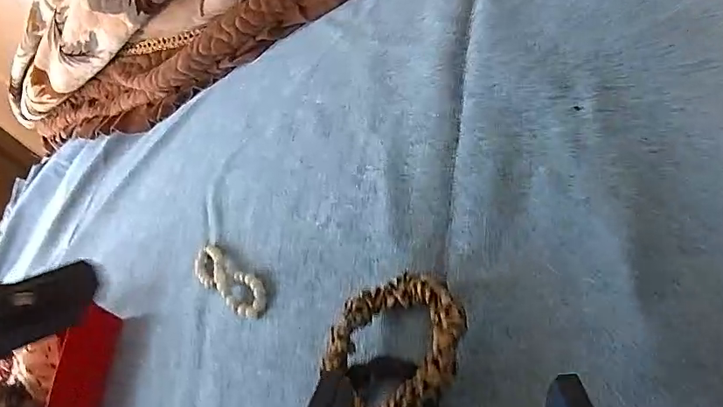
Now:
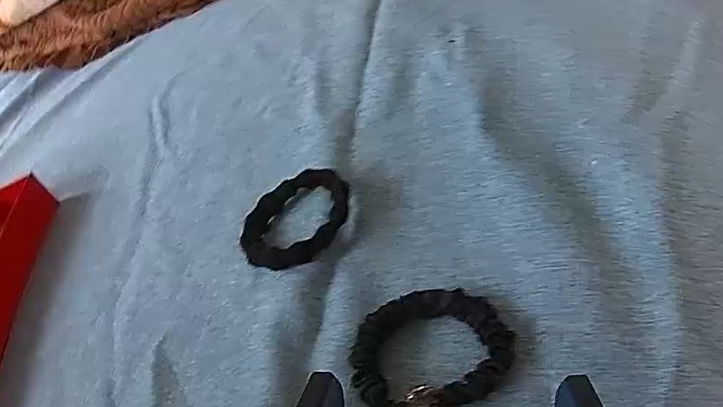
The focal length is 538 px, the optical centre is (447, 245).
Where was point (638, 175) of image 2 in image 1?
out of view
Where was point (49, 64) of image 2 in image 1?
[114, 129]
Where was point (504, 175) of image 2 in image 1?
[672, 391]
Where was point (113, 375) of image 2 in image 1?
out of view
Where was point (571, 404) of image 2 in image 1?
on the gripper
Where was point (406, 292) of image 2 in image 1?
out of view
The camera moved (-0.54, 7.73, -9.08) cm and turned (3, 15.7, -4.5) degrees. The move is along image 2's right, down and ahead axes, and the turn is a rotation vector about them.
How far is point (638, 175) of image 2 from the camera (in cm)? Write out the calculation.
Same point in image 1: out of view, so can't triangulate
Depth ~ 20.6 cm
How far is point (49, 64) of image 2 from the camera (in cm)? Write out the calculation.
Same point in image 1: (114, 129)
Lens distortion: too large to triangulate
Depth ~ 49.3 cm
